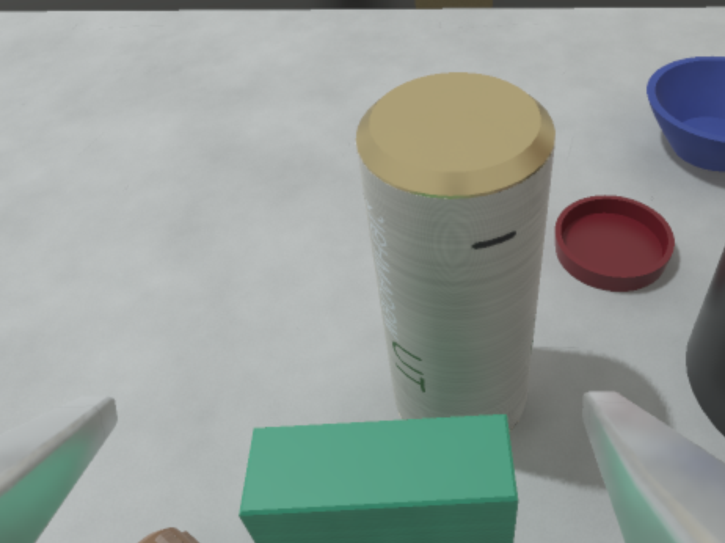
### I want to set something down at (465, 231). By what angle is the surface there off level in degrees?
90

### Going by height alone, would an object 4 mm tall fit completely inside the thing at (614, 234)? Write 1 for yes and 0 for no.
1

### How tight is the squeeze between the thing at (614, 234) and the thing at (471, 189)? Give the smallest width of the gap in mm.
53

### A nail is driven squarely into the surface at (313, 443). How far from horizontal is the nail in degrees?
90

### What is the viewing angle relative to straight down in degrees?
43

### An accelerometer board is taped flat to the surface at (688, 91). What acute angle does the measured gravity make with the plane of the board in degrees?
31

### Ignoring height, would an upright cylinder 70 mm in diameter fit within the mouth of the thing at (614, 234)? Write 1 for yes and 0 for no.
0

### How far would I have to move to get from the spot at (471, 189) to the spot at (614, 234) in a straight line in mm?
185

